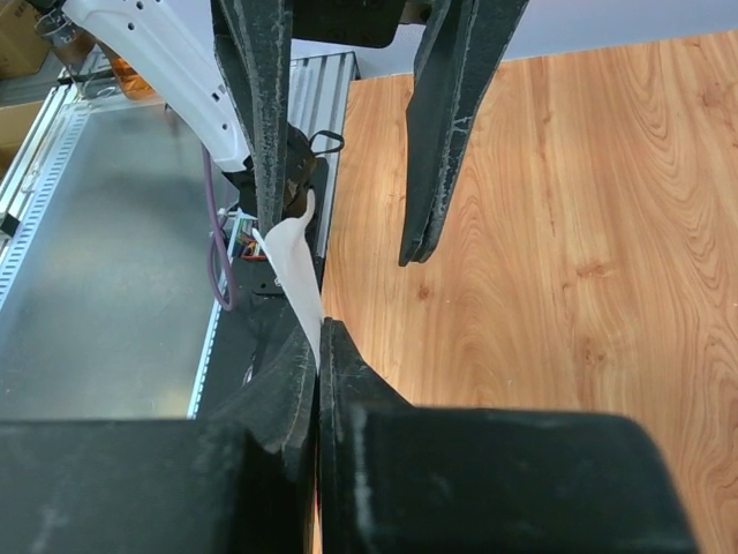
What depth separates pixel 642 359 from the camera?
472mm

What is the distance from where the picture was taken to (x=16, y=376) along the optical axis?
586mm

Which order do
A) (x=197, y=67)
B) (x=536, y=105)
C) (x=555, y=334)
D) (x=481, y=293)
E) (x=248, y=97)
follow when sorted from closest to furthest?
(x=248, y=97), (x=197, y=67), (x=555, y=334), (x=481, y=293), (x=536, y=105)

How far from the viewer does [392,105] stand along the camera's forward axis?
685 mm

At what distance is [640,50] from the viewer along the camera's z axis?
25.45 inches

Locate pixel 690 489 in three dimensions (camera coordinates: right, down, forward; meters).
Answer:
(0.254, 0.170, 0.419)

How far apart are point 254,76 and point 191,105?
35.3 centimetres

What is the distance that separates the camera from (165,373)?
550mm

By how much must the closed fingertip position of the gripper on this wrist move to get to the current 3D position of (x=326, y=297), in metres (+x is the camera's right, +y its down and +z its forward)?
(-0.028, 0.006, 0.415)

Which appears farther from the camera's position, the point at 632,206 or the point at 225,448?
the point at 632,206

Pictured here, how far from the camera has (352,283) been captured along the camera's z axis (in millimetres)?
565

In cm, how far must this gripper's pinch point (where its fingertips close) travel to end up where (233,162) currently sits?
36.1

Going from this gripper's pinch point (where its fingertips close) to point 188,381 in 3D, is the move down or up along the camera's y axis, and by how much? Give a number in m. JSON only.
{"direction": "down", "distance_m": 0.100}

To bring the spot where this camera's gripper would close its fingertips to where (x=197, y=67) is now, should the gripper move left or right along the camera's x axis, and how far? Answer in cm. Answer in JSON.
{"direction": "left", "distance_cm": 12.9}

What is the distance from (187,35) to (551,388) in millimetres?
452

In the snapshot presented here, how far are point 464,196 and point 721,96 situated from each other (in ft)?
0.995

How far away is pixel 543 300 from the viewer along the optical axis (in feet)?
1.691

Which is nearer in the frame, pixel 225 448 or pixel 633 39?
pixel 225 448

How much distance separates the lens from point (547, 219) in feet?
1.828

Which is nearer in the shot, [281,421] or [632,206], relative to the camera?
[281,421]

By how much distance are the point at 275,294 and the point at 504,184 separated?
295mm

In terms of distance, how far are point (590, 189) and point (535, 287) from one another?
0.135 m

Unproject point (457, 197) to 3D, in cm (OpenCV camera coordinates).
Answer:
(10.2, -9.3, 59.3)

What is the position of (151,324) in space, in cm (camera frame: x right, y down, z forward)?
(-26.8, 5.9, 58.5)

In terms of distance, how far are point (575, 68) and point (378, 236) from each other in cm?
33.8

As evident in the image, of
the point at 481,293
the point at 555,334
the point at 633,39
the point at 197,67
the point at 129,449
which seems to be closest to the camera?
the point at 129,449

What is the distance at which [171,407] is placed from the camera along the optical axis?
1.732 feet
